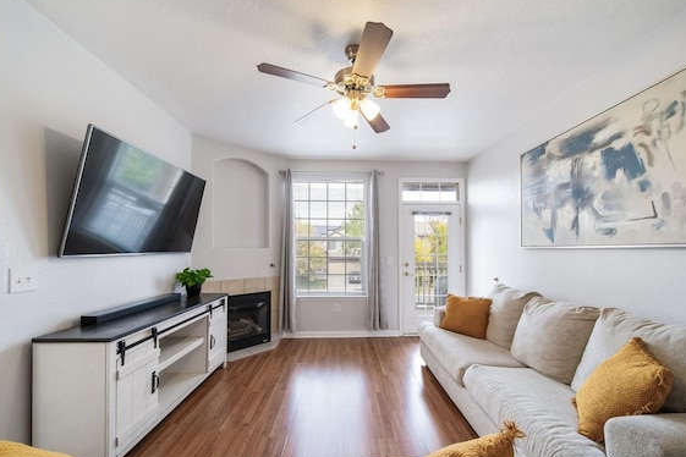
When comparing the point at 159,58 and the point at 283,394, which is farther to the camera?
the point at 283,394

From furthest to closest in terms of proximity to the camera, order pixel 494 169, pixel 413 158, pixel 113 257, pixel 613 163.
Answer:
pixel 413 158 → pixel 494 169 → pixel 113 257 → pixel 613 163

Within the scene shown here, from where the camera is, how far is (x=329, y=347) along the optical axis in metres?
4.02

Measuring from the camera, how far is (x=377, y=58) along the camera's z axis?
1685 millimetres

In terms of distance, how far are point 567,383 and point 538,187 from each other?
5.56 feet

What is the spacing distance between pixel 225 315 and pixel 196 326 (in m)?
0.39

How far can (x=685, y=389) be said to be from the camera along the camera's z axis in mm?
1237

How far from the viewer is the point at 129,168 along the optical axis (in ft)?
7.66

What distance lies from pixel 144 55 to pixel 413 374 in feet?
11.6

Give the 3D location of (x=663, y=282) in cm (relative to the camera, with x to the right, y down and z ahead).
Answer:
(188, 32, 167)

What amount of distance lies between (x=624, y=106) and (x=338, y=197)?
341cm

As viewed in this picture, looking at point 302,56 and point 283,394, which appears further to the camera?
point 283,394

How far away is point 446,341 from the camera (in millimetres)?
2716

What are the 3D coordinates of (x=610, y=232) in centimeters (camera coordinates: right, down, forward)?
(184, 3, 199)

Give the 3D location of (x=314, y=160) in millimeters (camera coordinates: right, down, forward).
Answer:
(-398, -1007, 4610)

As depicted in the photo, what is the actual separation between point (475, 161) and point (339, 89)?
3092 mm

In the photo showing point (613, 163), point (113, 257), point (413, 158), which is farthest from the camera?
point (413, 158)

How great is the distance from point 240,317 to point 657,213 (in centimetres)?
416

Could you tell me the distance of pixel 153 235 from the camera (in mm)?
2829

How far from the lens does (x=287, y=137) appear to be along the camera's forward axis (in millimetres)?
3714

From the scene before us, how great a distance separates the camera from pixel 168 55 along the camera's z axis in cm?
221

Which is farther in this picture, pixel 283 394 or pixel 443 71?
pixel 283 394

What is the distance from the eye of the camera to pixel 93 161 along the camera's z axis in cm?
204
